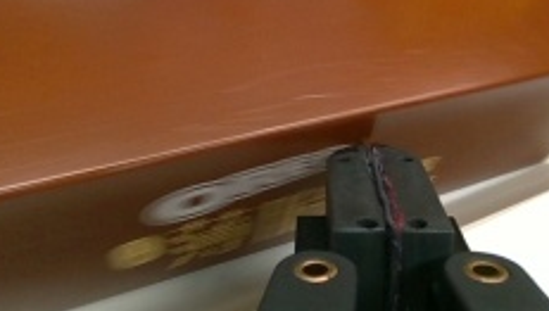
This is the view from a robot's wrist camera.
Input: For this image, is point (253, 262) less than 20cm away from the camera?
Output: Yes
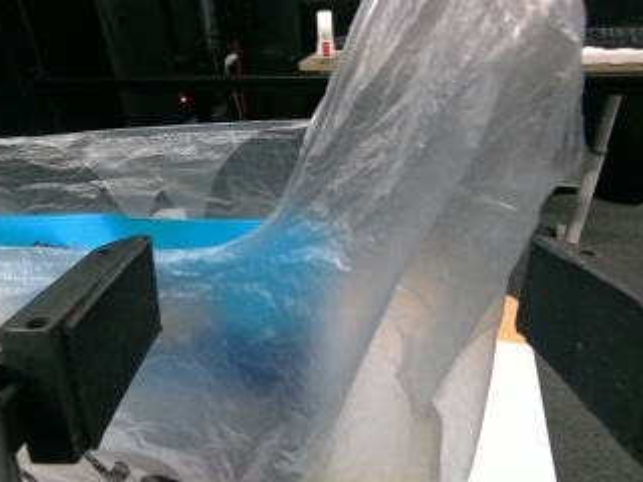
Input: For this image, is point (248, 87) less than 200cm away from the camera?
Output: Yes
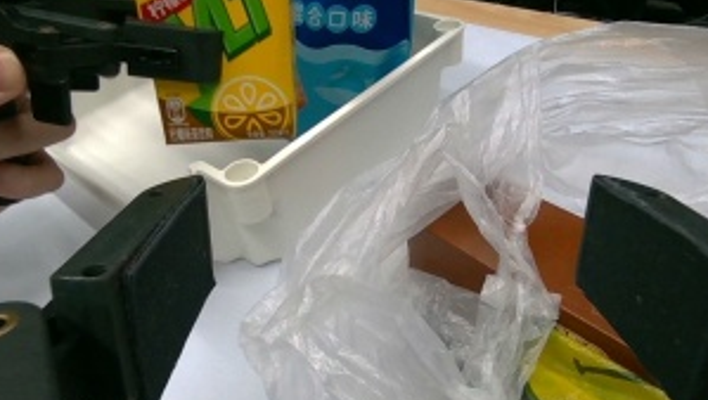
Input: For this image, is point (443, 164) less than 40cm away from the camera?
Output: Yes
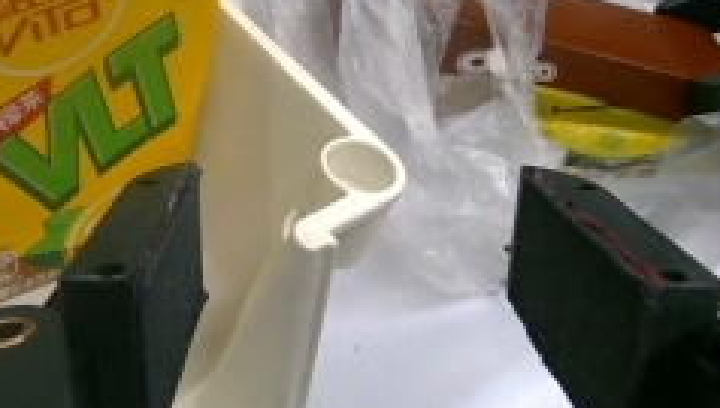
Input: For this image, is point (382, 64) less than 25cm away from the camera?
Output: Yes
